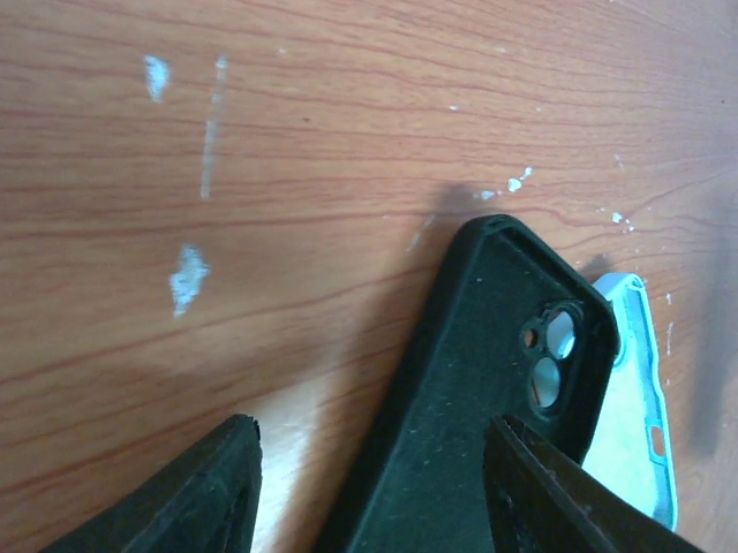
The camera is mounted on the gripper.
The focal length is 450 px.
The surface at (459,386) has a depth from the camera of 12.8 centimetres.
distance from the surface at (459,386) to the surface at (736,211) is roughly 32.1 centimetres
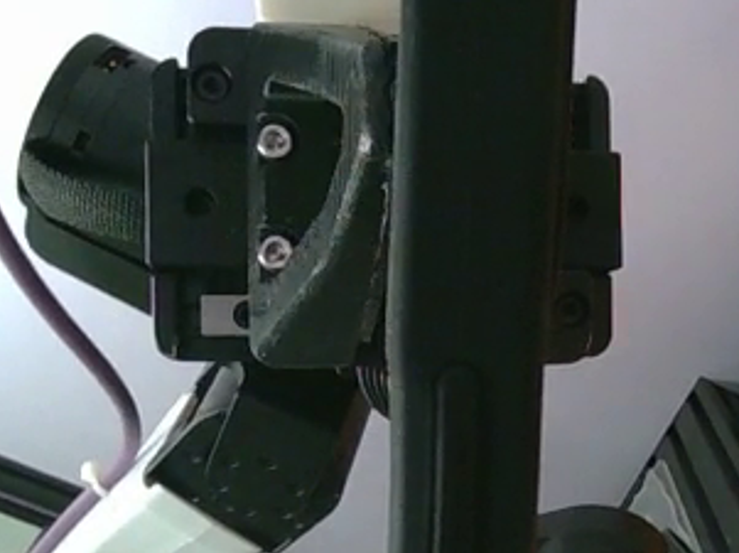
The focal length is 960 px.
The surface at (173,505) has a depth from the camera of 35.6 centimetres.
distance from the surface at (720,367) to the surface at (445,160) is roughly 65.2 centimetres
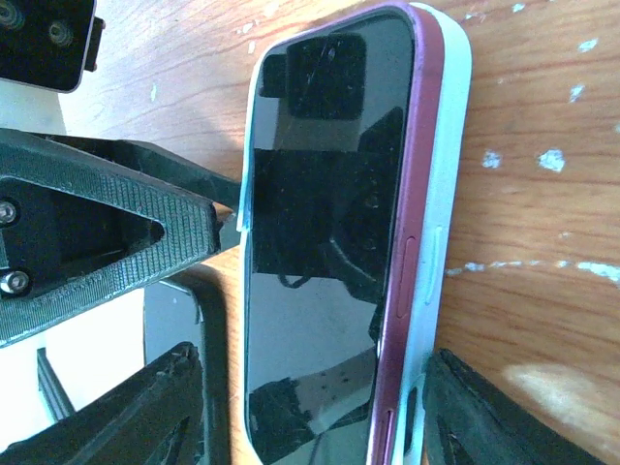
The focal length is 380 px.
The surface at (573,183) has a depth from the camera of 7.5 centimetres.
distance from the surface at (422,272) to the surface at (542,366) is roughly 3.2 centimetres
